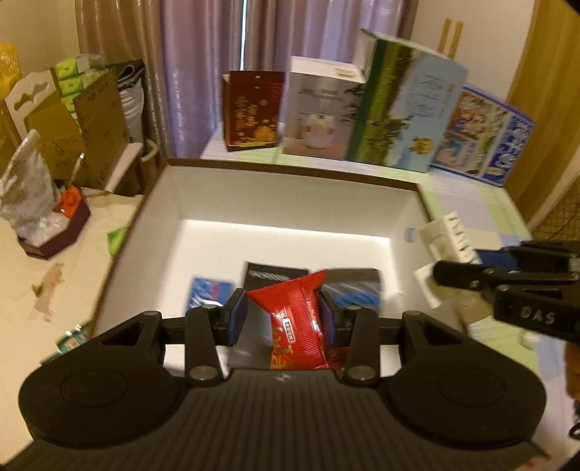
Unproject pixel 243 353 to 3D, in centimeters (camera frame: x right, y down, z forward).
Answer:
(-3.8, 12.1, 24.1)

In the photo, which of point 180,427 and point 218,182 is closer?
point 180,427

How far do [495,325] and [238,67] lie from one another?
1434mm

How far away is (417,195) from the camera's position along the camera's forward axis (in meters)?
0.329

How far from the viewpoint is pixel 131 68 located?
0.966 meters

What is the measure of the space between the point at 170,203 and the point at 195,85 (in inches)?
48.98

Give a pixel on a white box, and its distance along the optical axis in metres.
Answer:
(321,108), 0.458 metres

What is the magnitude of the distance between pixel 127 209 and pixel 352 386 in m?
0.870

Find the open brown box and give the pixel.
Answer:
(290, 203)

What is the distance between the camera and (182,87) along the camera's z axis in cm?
126.8

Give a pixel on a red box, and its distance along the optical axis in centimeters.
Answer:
[252,108], 46.8 centimeters

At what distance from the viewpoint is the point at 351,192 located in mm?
346

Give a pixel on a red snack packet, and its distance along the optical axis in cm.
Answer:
(295,319), 13.0 cm

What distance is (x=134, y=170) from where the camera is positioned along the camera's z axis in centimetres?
113.1

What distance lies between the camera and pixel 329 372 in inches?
2.37

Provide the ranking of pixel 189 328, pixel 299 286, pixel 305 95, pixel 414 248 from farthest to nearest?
pixel 305 95, pixel 414 248, pixel 299 286, pixel 189 328

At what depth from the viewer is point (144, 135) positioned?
1.412 metres

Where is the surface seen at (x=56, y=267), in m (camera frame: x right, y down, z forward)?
(-0.678, 0.117, 0.589)

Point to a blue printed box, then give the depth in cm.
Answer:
(482, 141), 49.4 cm

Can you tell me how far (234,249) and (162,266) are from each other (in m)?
0.104

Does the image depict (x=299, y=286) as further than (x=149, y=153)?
No

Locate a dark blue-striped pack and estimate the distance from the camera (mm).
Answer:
(357, 286), 303 mm

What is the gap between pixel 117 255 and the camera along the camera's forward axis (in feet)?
0.721
